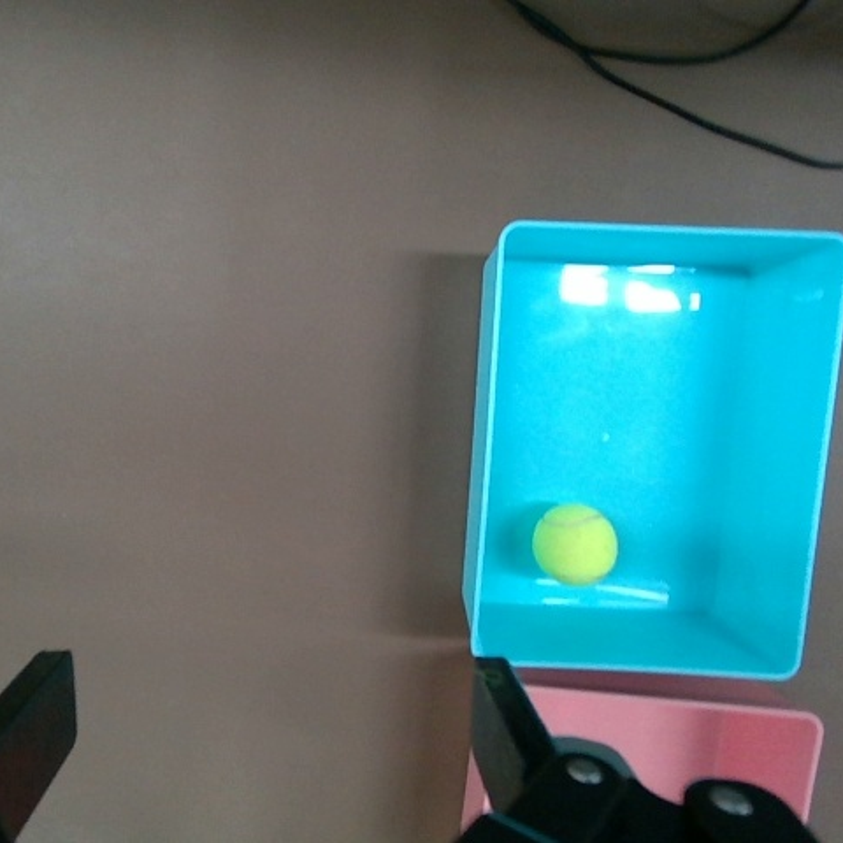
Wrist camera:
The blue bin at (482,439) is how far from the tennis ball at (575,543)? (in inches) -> roughly 4.5 inches
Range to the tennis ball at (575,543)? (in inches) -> 21.0 inches.
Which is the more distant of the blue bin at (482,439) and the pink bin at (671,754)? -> The pink bin sits farther back.
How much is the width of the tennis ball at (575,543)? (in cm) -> 6.4 centimeters or so.
